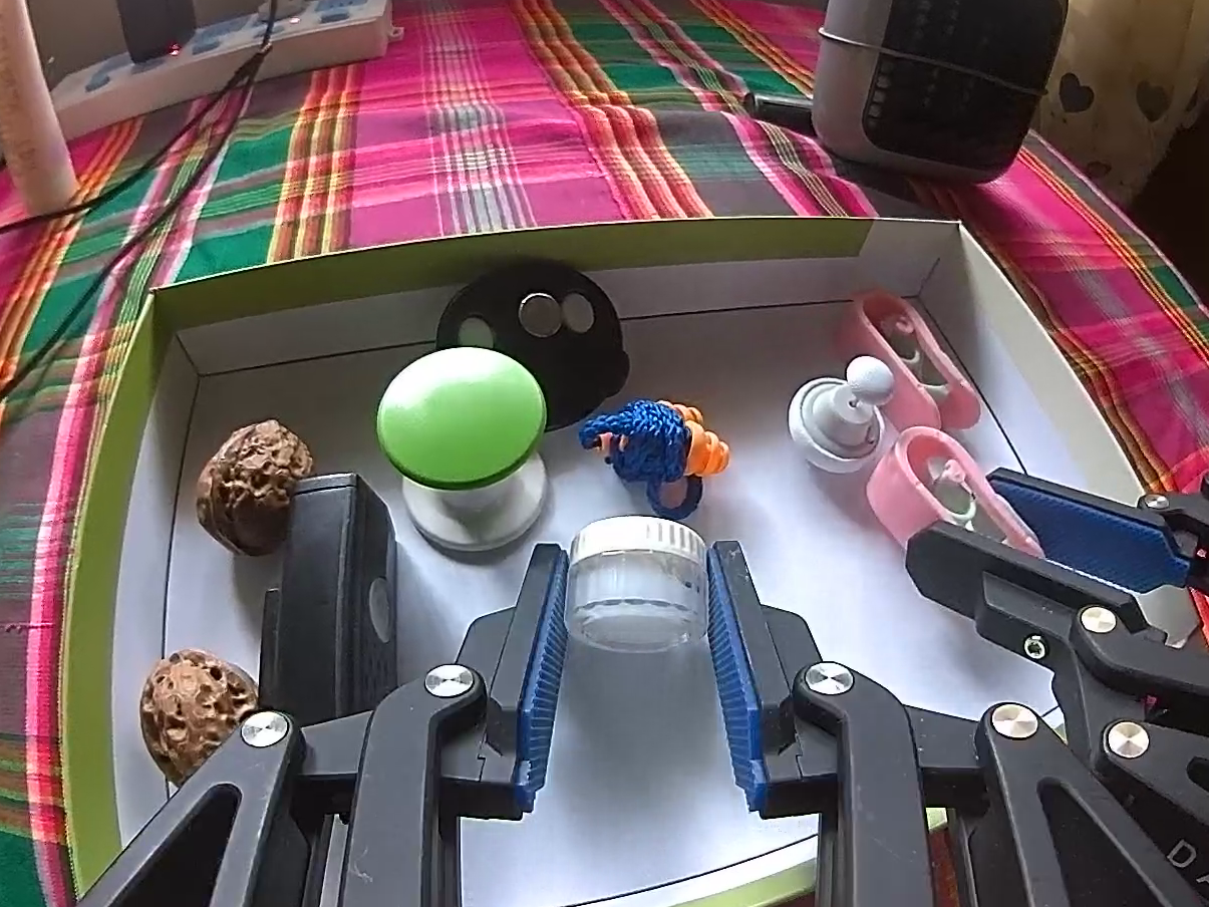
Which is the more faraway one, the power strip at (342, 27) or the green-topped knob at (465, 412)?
power strip

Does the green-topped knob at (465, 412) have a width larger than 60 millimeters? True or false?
False

